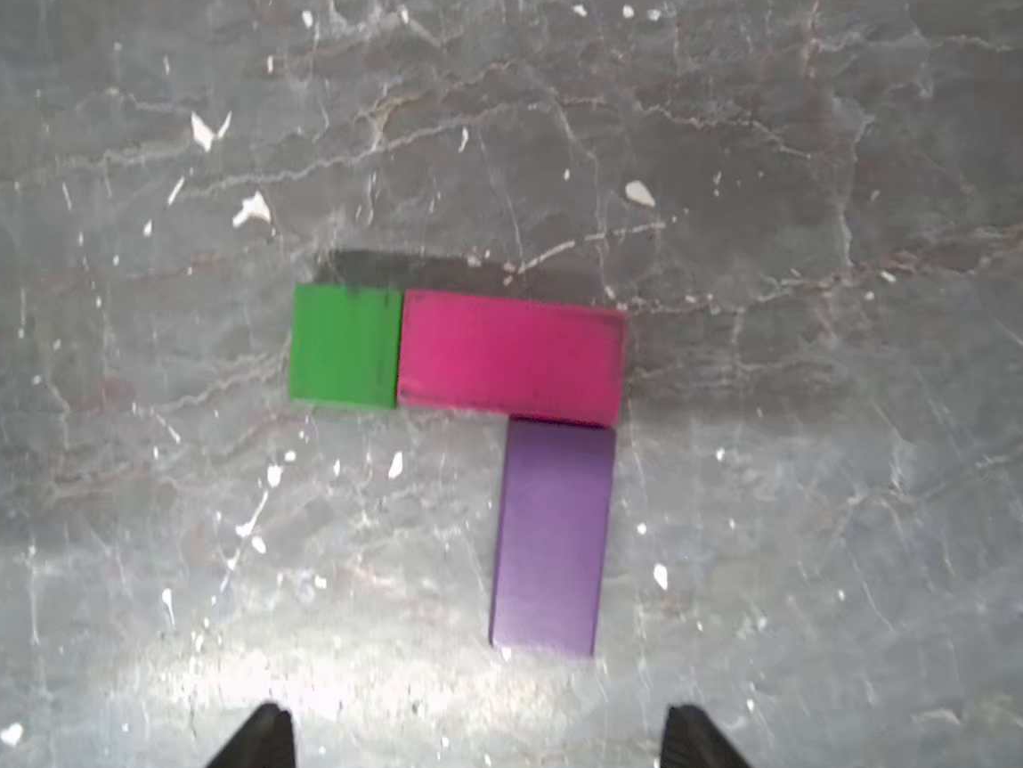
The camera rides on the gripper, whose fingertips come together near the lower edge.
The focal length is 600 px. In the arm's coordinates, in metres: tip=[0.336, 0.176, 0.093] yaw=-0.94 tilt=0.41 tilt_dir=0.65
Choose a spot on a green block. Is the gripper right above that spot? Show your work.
Green block: pixel (343, 319)
Going straight down, the gripper lands at: (493, 573)
Gap right in the image ≈ -0.040 m
Gap up in the image ≈ 0.065 m
Image right, in the arm's axes = (cos(yaw), sin(yaw)) = (cos(-0.94), sin(-0.94)) = (0.590, -0.808)
Image up, in the arm's axes = (-sin(yaw), cos(yaw)) = (0.808, 0.590)
Move = gap right * image right + gap up * image up = -0.040 * (0.590, -0.808) + 0.065 * (0.808, 0.590) = (0.029, 0.071) m
Target = tip + move = (0.336, 0.176) + (0.029, 0.071) = (0.365, 0.247) m
Distance to move = sqrt(0.029^2 + 0.071^2) = 0.077 m
Lined up (within 0.02 m)? 0.077 >= 0.02, so no
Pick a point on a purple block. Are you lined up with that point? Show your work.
Purple block: pixel (556, 490)
Going straight down, the gripper lands at: (493, 573)
Gap right in the image ≈ 0.017 m
Gap up in the image ≈ 0.022 m
Image right, in the arm's axes = (cos(yaw), sin(yaw)) = (cos(-0.94), sin(-0.94)) = (0.590, -0.808)
Image up, in the arm's axes = (-sin(yaw), cos(yaw)) = (0.808, 0.590)
Move = gap right * image right + gap up * image up = 0.017 * (0.590, -0.808) + 0.022 * (0.808, 0.590) = (0.028, -0.001) m
Target = tip + move = (0.336, 0.176) + (0.028, -0.001) = (0.364, 0.175) m
Distance to move = sqrt(0.028^2 + (-0.001)^2) = 0.028 m
Lined up (within 0.02 m)? 0.028 >= 0.02, so no
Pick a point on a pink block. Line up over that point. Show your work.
Pink block: pixel (527, 360)
Going straight down, the gripper lands at: (493, 573)
Gap right in the image ≈ 0.009 m
Gap up in the image ≈ 0.055 m
Image right, in the arm's axes = (cos(yaw), sin(yaw)) = (cos(-0.94), sin(-0.94)) = (0.590, -0.808)
Image up, in the arm's axes = (-sin(yaw), cos(yaw)) = (0.808, 0.590)
Move = gap right * image right + gap up * image up = 0.009 * (0.590, -0.808) + 0.055 * (0.808, 0.590) = (0.050, 0.025) m
Target = tip + move = (0.336, 0.176) + (0.050, 0.025) = (0.386, 0.201) m
Distance to move = sqrt(0.050^2 + 0.025^2) = 0.056 m
Lined up before moving (within 0.02 m)? 0.056 >= 0.02, so no
